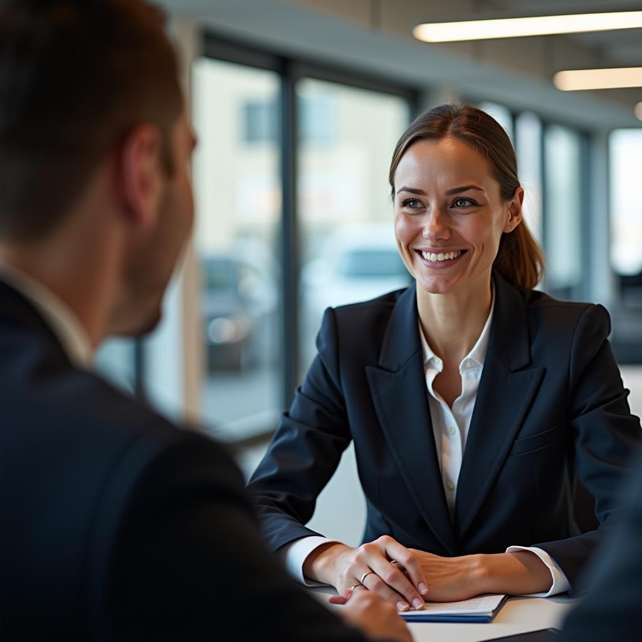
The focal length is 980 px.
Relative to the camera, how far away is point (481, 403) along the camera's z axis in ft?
6.64

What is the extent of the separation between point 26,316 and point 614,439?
1352 millimetres

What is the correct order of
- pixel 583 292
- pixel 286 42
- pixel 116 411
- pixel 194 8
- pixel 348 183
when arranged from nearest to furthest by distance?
pixel 116 411
pixel 194 8
pixel 286 42
pixel 348 183
pixel 583 292

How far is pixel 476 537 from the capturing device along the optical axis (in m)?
1.98

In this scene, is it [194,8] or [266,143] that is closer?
[194,8]

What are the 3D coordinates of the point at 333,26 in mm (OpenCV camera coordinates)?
(69, -1656, 5508)

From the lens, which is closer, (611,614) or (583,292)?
(611,614)

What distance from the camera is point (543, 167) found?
36.3 feet

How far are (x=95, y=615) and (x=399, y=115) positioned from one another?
7.82m

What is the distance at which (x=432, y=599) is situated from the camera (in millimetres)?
1679

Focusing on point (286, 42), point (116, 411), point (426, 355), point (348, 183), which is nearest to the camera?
point (116, 411)

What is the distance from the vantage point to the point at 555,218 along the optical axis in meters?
11.6

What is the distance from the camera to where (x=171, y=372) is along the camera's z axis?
5.34 meters

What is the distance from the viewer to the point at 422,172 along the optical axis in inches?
82.2

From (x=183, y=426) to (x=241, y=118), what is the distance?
555 cm

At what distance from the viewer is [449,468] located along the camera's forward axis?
205cm

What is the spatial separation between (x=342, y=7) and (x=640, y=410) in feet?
9.98

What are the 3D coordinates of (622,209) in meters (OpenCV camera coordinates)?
(3.94, -1.45, 12.77)

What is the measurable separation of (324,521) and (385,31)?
410 centimetres

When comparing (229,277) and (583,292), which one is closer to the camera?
(229,277)

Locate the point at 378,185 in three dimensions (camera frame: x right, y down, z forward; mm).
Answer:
(458, -1078, 7809)

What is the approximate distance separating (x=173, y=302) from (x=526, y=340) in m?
3.39

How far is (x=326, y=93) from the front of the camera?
7.10 metres
